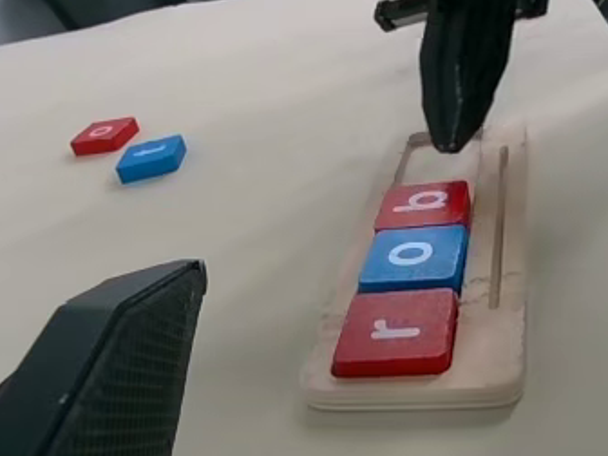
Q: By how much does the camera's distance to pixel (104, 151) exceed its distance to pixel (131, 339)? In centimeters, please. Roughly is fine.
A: 37
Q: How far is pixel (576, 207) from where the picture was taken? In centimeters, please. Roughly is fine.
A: 26
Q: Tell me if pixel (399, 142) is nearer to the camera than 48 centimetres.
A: yes
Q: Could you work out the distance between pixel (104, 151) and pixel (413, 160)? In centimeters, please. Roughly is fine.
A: 22
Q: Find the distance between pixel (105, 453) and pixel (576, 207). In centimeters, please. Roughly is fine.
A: 22
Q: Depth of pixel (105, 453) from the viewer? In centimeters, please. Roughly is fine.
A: 7
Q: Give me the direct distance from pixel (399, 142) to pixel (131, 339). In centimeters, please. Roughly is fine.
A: 28
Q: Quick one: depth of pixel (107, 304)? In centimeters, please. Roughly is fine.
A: 8
